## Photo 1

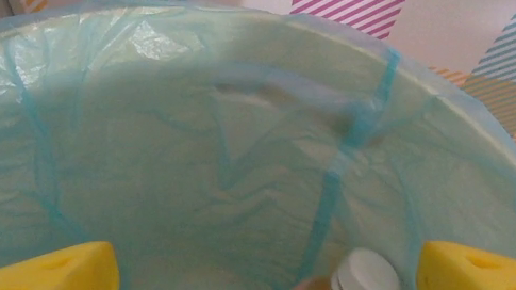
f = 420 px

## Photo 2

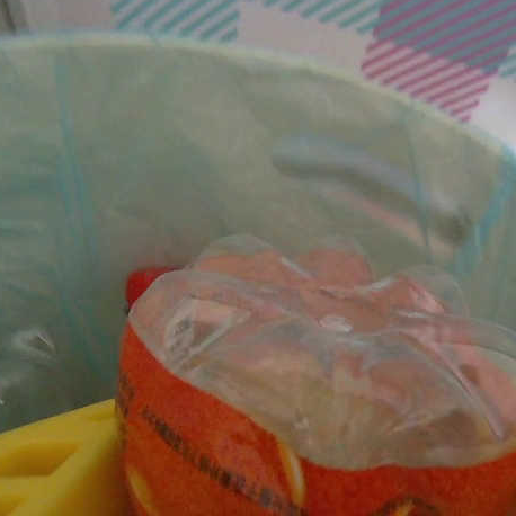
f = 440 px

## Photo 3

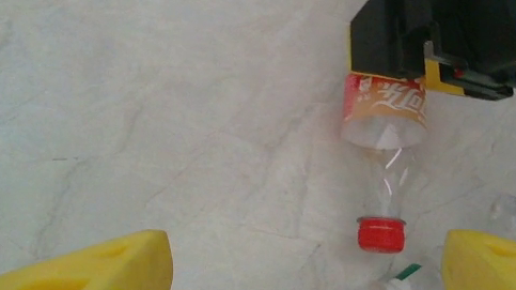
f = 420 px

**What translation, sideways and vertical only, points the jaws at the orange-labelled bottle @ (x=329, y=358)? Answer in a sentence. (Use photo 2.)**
Pointing the fingers straight at the orange-labelled bottle @ (x=329, y=358) calls for a shift of 2 mm right and 30 mm up.

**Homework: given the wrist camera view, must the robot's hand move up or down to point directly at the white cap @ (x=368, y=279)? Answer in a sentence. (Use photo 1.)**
To aim directly at the white cap @ (x=368, y=279), the end effector must shift, in its own camera frame, down.

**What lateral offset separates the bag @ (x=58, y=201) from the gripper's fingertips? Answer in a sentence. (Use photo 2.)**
Compared with the fingertips, the bag @ (x=58, y=201) sits off to the side by 94 mm left.

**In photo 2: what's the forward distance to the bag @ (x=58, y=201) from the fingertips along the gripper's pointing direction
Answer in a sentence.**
Depth-wise, along the approach, the bag @ (x=58, y=201) lies in front of the fingers by 86 mm.

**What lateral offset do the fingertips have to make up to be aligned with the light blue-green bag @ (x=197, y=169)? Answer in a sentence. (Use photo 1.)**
The TCP must translate sideways to align with the light blue-green bag @ (x=197, y=169), by 38 mm left.

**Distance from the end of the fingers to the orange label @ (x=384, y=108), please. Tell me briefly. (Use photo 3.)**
The orange label @ (x=384, y=108) sits 209 mm from the gripper's fingertips.

